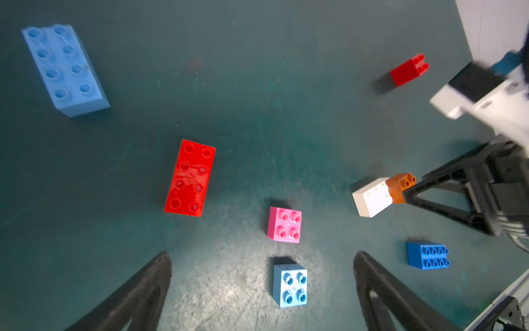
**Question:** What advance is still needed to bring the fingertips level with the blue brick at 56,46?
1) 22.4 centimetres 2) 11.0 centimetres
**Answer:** 2) 11.0 centimetres

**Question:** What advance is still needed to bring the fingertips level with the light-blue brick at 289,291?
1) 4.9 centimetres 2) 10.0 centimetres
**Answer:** 1) 4.9 centimetres

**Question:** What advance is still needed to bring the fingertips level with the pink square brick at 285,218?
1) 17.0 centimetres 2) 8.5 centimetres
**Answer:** 2) 8.5 centimetres

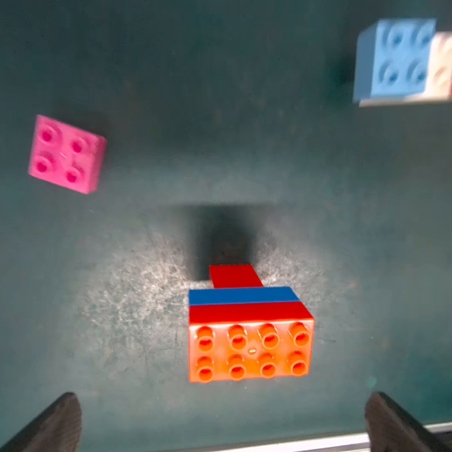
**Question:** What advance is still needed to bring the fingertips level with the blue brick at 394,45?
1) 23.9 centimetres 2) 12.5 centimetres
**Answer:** 2) 12.5 centimetres

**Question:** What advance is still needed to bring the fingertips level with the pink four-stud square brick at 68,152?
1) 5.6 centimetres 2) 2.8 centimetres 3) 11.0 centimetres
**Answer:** 3) 11.0 centimetres

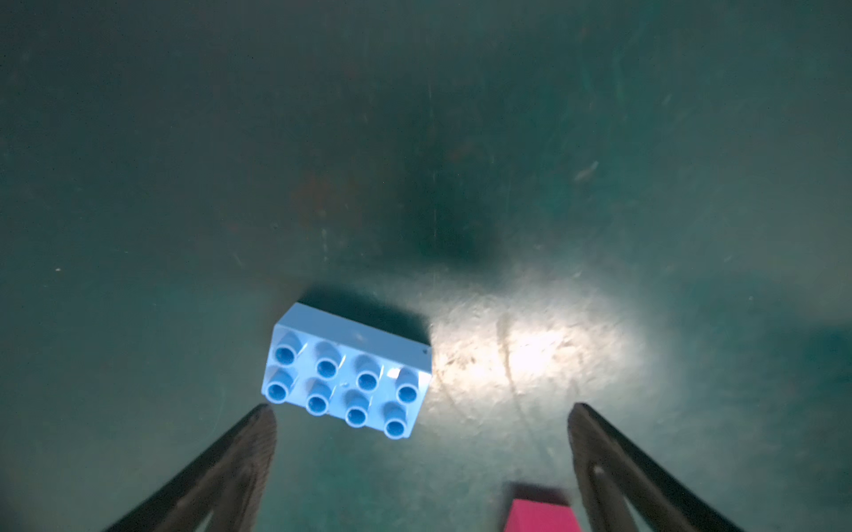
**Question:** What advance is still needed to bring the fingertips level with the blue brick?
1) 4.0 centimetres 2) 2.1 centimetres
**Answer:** 2) 2.1 centimetres

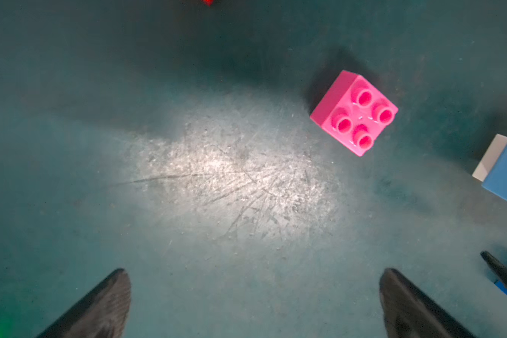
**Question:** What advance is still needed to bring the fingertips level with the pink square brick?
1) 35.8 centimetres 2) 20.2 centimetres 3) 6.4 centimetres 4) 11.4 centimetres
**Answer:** 3) 6.4 centimetres

